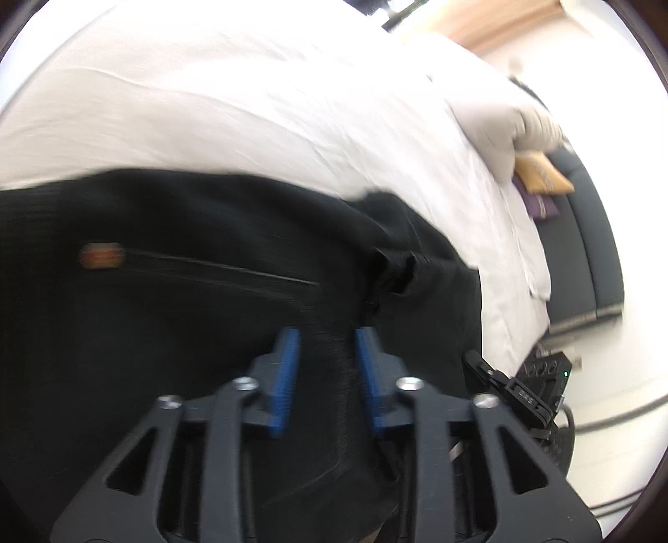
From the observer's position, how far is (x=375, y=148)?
1.085ft

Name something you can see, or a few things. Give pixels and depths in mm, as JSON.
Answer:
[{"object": "white pillow", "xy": [501, 125], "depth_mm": 782}]

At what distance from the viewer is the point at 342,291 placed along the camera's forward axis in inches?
6.82

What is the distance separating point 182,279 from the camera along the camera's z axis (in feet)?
0.355

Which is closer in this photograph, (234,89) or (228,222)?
(228,222)

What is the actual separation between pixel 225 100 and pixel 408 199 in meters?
0.265

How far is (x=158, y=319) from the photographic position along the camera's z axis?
0.098m

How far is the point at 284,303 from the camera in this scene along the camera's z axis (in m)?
0.141

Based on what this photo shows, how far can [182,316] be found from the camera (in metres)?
0.105

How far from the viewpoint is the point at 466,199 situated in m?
0.565

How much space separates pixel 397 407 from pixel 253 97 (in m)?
0.275

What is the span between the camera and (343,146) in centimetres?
27.9

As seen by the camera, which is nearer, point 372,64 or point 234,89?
point 234,89

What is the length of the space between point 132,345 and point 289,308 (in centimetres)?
8.6

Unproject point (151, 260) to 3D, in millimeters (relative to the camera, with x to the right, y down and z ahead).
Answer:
(-82, -5, 101)

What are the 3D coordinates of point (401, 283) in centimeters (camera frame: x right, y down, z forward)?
(5.6, 0.9, 19.3)

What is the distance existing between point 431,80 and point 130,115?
1438 mm

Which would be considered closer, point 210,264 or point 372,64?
point 210,264
